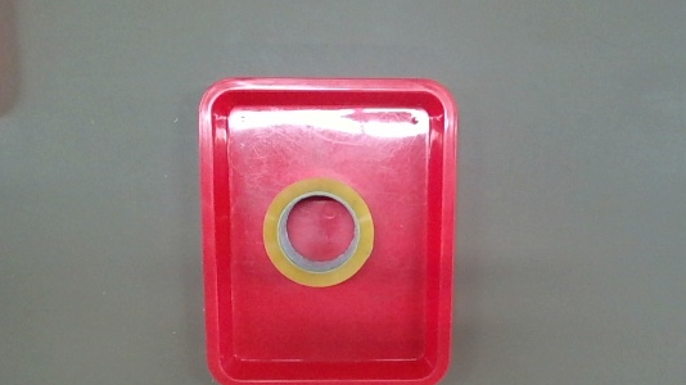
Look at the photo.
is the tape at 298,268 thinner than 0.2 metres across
Yes
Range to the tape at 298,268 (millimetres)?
Approximately 505 millimetres
